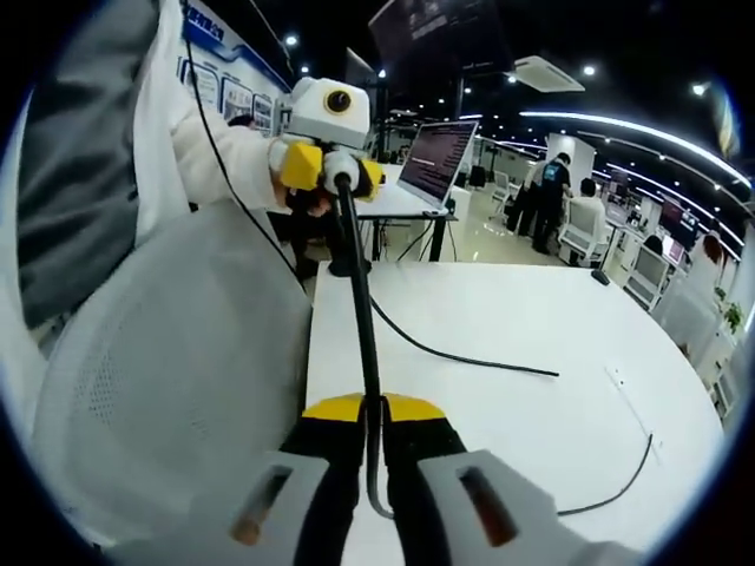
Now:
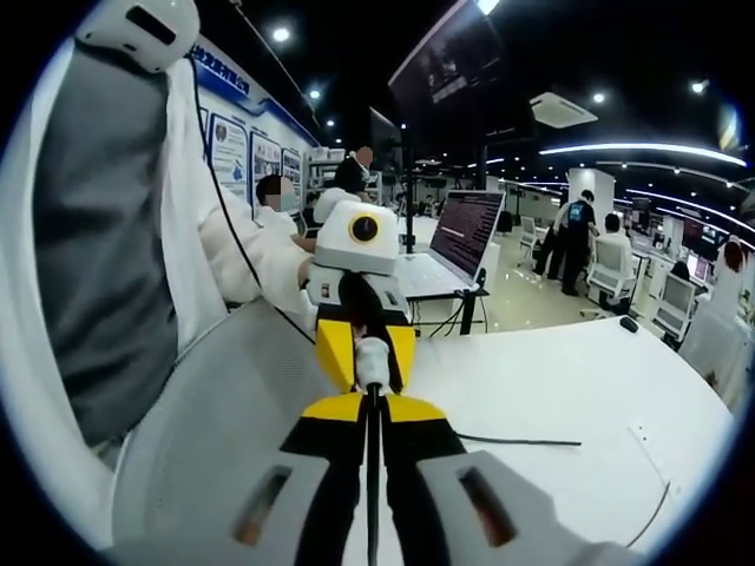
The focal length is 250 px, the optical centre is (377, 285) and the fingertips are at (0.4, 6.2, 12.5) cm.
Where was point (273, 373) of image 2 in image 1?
[233, 280]
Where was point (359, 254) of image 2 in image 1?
[331, 124]
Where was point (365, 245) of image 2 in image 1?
[337, 116]
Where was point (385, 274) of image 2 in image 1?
[354, 147]
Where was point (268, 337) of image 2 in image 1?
[232, 240]
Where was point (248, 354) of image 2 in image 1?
[208, 251]
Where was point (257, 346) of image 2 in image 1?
[219, 248]
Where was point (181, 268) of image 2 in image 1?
[148, 157]
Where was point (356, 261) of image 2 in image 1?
[328, 130]
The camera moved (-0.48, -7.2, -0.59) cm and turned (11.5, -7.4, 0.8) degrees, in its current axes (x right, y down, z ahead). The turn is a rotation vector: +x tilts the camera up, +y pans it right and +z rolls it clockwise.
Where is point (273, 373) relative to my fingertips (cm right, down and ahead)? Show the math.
Same point in image 1: (233, 280)
Lens distortion: too large to triangulate
Depth by eye: about 30.1 cm
Right of the camera: about -14.1 cm
Down from the camera: about 11.9 cm
From the fingertips = (right, down, depth) - fingertips = (-14.1, 11.9, 30.1) - (0.4, 6.2, 12.5) = (-14.5, 5.7, 17.6) cm
Is that point where the fingertips would close? no
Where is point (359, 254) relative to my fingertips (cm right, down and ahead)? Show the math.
Same point in image 1: (331, 124)
Lens distortion: too large to triangulate
Depth by eye: about 21.6 cm
Right of the camera = (x - centre x) * depth / focal length = (359 - 377) * 21.6 / 250 = -1.6 cm
Down from the camera = (y - centre y) * depth / focal length = (254 - 285) * 21.6 / 250 = -2.7 cm
From the fingertips = (right, down, depth) - fingertips = (-1.6, -2.7, 21.6) - (0.4, 6.2, 12.5) = (-2.0, -8.9, 9.1) cm
Is that point where the fingertips would close? no
